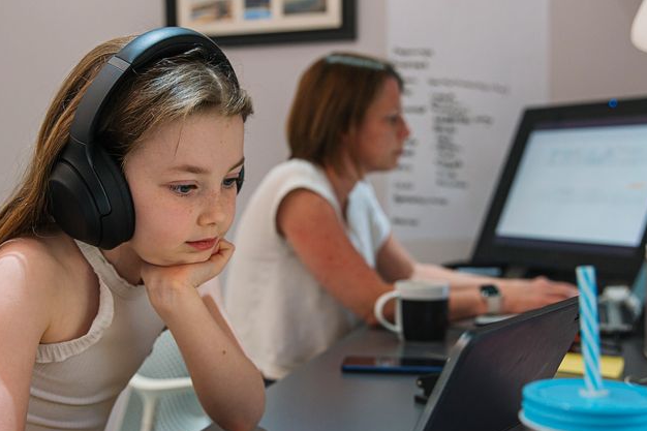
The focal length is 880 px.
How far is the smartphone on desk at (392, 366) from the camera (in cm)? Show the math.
Edges: (340, 364), (444, 366)
Physical span ~ 14.9 cm
Apparent span = sqrt((444 - 340)**2 + (366 - 364)**2) = 104 px
Distance = focal length * physical span / apparent span = 880 * 14.9 / 104 = 126.1 cm
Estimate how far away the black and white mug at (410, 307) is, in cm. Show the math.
Edges: (373, 311), (448, 311)
Physical span ~ 12.9 cm
Apparent span = 448 - 373 = 75 px
Distance = focal length * physical span / apparent span = 880 * 12.9 / 75 = 151.4 cm
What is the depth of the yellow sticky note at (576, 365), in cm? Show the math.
Edges: (560, 363), (624, 368)
Physical span ~ 9.1 cm
Apparent span = sqrt((624 - 560)**2 + (368 - 363)**2) = 64 px
Distance = focal length * physical span / apparent span = 880 * 9.1 / 64 = 125.1 cm
